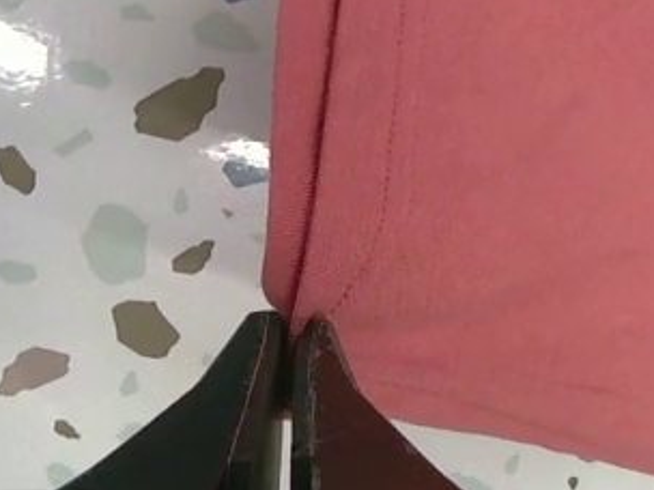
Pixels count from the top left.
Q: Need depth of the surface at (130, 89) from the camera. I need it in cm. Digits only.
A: 21.3
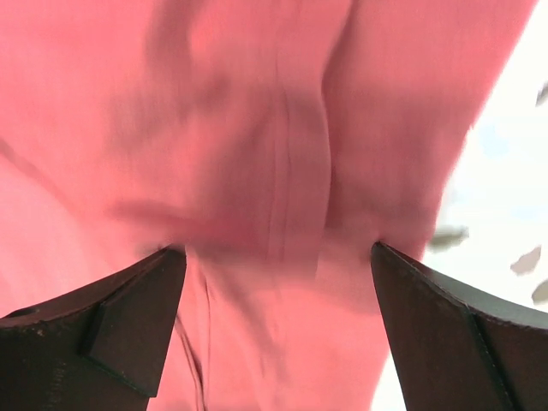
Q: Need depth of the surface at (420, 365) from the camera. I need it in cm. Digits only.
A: 9.7
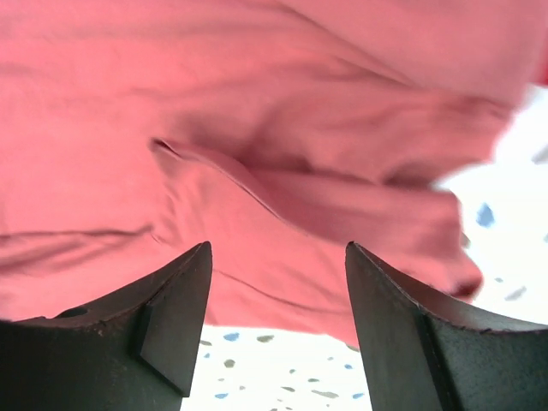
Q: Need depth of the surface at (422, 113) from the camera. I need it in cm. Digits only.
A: 19.9
